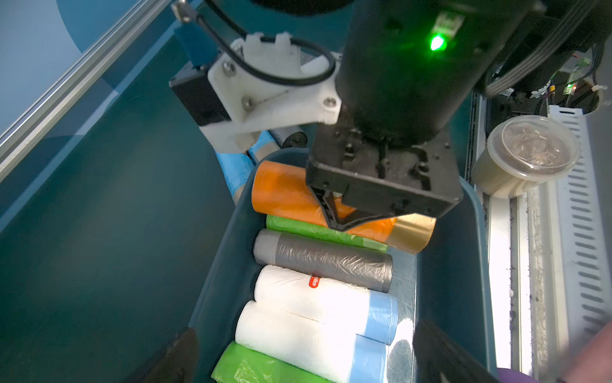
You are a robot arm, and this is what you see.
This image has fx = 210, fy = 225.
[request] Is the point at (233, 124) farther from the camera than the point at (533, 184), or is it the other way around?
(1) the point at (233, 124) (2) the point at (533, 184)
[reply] 2
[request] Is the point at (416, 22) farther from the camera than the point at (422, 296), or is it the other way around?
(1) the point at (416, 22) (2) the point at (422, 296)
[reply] 2
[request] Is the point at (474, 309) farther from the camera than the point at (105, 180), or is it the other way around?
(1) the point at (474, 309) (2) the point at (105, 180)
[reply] 2
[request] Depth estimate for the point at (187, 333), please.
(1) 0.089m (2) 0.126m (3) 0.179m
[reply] 1
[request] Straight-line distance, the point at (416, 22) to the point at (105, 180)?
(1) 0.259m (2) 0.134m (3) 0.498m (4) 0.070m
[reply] 3
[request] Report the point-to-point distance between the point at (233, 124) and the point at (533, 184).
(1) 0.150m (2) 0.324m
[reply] 2
